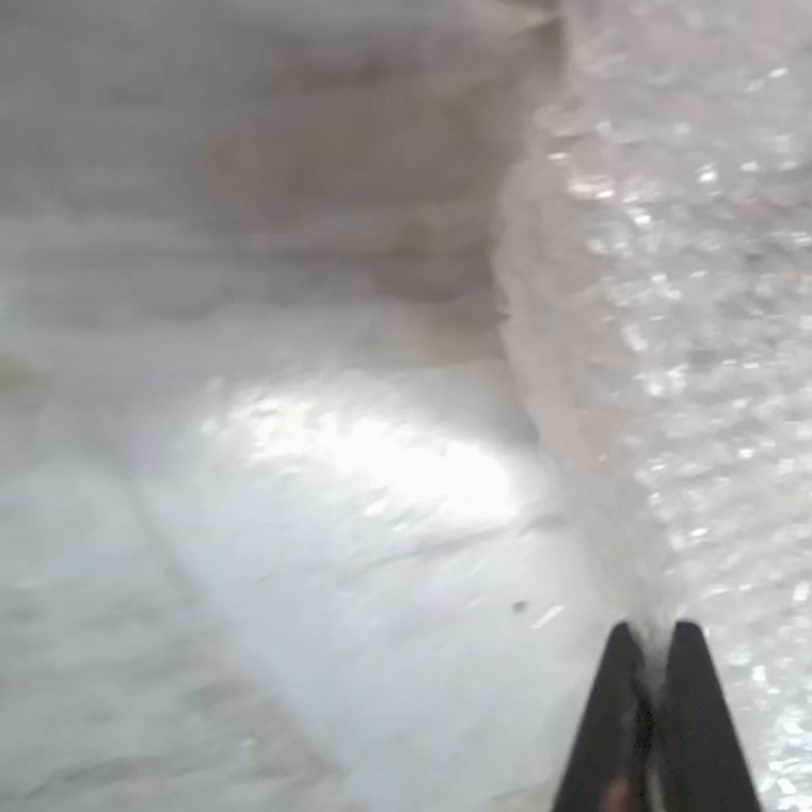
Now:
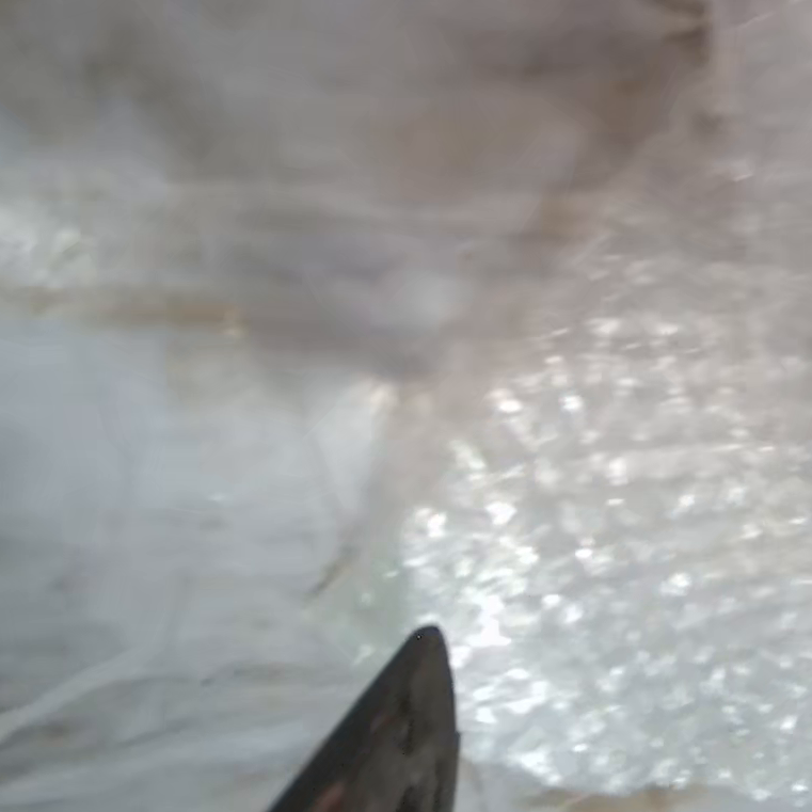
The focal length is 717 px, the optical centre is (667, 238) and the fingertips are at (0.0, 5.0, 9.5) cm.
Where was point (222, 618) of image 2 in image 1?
[46, 719]
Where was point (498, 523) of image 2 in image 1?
[374, 570]
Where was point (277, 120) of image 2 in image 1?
[50, 145]
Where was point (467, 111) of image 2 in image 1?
[293, 124]
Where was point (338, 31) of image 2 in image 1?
[123, 39]
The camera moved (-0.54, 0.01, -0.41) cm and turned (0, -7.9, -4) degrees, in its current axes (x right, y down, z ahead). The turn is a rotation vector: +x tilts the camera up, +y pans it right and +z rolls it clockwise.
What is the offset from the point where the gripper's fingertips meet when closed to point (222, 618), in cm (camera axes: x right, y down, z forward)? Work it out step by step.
Match in image 1: (46, 719)
Lens distortion: small
With the camera's turn undone = (46, 719) rotated by (0, 7.9, 4) degrees = (174, 634)
Shift in x = 174 - 222 = -48 px
Pixels from centre = 174 - 667 = -493 px
Depth = (focal length · move right - pixels from centre · move ahead) / shift = (717 · (-0.54) - (-493) · (-0.41)) / (-48) = (-387.18 - 202.13) / (-48) = -589.31 / (-48) = 12.3 cm
Right of the camera ≈ -7.6 cm
Down from the camera ≈ 6.1 cm
From the fingertips = (right, down, depth) - fingertips = (-7.6, 6.1, 12.3) - (0.0, 5.0, 9.5) = (-7.6, 1.1, 2.8) cm
If I closed now, would that point be between the fingertips? no
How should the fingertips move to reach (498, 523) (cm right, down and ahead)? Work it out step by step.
Match in image 1: (374, 570)
Lens distortion: small
With the camera's turn undone = (374, 570) rotated by (0, 7.9, 4) degrees = (463, 538)
Shift in x = 463 - 498 = -35 px
Pixels from centre = 463 - 667 = -204 px
Depth = (focal length · move right - pixels from centre · move ahead) / shift = (717 · (-0.54) - (-204) · (-0.41)) / (-35) = (-387.18 - 83.64) / (-35) = -470.82 / (-35) = 13.5 cm
Right of the camera ≈ -3.2 cm
Down from the camera ≈ 5.0 cm
From the fingertips = (right, down, depth) - fingertips = (-3.2, 5.0, 13.5) - (0.0, 5.0, 9.5) = (-3.2, 0.0, 4.0) cm
If I closed now, would that point be between the fingertips? no
